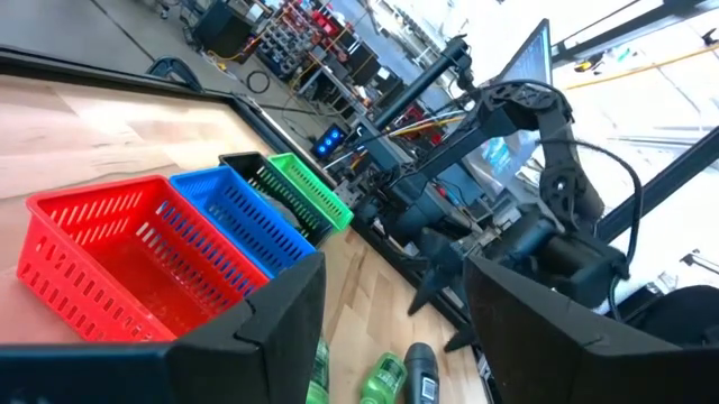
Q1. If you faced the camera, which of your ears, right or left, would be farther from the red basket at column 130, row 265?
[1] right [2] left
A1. [2]

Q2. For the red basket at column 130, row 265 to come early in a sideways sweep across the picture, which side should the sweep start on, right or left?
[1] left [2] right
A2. [1]

